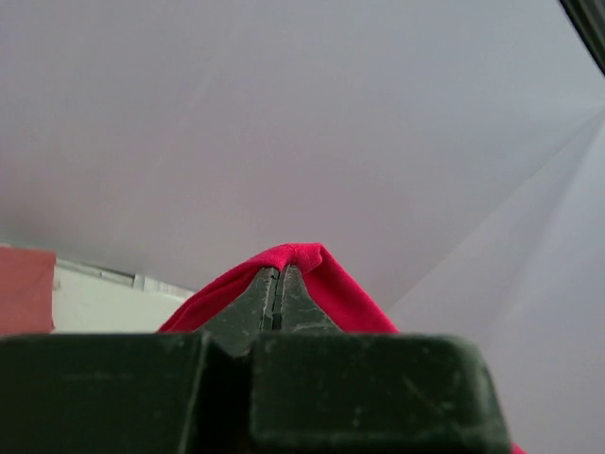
Let me know the depth of the surface at x=194, y=186.
=> ~77.5 centimeters
Let me know the depth of the surface at x=184, y=234.
=> ~84.4 centimeters
Let me know the depth of the surface at x=448, y=401.
=> ~3.1 centimeters
Let me know the depth of the surface at x=427, y=68.
=> ~73.5 centimeters
Let me know the depth of the surface at x=161, y=52.
=> ~60.8 centimeters
Let me know the depth of the surface at x=115, y=143.
=> ~68.1 centimeters
Less than 30 centimeters between the lens and the surface at x=173, y=48?
=> No
Calculate the distance from the surface at x=173, y=48 to the surface at x=115, y=143.
=> ~20.4 centimeters
